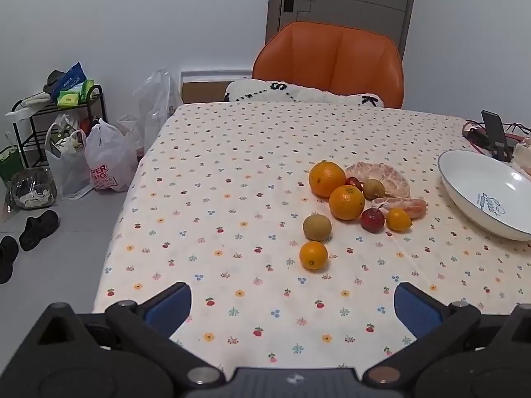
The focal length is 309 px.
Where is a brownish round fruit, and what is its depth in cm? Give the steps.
Pixel: (317, 227)
Edge pixels: (302, 226), (332, 229)
Size in pixels = √((332 − 302)² + (229 − 226)²) = 30 px
Real size ≈ 2.9 cm
Depth = focal length × real size / size in pixels = 309 × 2.9 / 30 = 29.9 cm
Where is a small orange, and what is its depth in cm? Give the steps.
Pixel: (313, 255)
Edge pixels: (314, 241), (314, 271)
Size in pixels = 271 − 241 = 30 px
Real size ≈ 2.7 cm
Depth = focal length × real size / size in pixels = 309 × 2.7 / 30 = 27.8 cm
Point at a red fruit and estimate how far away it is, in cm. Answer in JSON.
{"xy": [372, 220], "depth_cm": 31.6}
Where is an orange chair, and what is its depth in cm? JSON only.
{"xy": [328, 61], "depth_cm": 91.6}
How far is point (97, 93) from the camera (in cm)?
146.0
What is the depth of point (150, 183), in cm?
35.1
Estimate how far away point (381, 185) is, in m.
0.367
